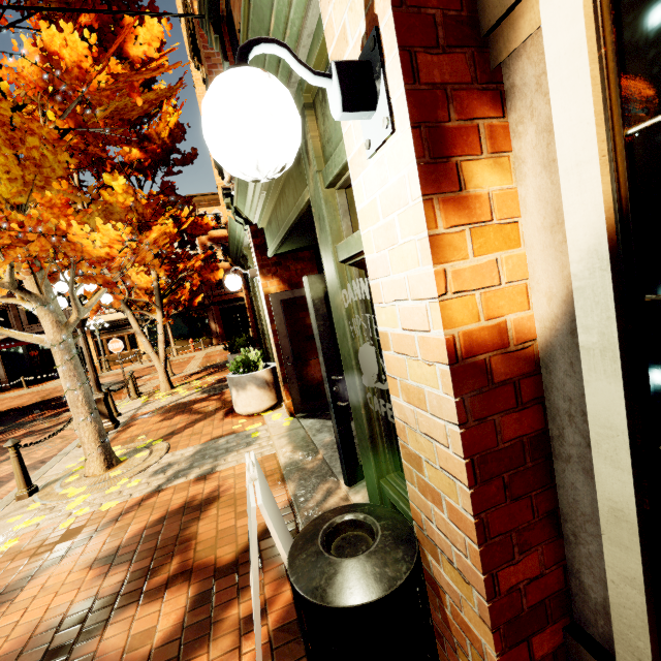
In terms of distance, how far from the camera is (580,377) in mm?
1069

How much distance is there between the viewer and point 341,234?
7.70 ft

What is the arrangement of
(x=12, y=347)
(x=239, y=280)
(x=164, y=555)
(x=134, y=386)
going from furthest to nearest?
(x=12, y=347)
(x=134, y=386)
(x=239, y=280)
(x=164, y=555)

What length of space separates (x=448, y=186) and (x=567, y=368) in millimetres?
721

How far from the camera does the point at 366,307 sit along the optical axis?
7.84 feet

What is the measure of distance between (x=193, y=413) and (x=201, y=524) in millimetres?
4641

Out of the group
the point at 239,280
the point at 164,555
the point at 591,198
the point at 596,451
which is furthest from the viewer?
the point at 239,280

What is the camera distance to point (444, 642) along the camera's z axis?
1.61 m

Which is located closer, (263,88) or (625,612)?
(263,88)

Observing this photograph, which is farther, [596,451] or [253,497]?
[253,497]

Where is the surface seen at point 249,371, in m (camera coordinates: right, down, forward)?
(-1.65, 0.83, 6.74)

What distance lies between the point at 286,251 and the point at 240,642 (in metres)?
4.83

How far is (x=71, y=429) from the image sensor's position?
8992 millimetres

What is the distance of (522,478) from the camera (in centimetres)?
120

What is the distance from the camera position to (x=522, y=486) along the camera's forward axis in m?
1.20

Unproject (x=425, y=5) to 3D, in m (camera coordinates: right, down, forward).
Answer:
(0.29, -0.99, 1.01)

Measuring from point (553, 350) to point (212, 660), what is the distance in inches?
105

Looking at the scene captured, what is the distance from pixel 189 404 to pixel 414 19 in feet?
29.8

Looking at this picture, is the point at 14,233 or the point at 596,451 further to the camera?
the point at 14,233

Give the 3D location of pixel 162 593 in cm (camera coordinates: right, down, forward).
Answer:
(-135, 211, 265)

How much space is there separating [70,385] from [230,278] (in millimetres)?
2934

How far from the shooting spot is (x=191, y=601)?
2527 millimetres

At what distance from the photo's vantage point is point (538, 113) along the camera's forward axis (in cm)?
101
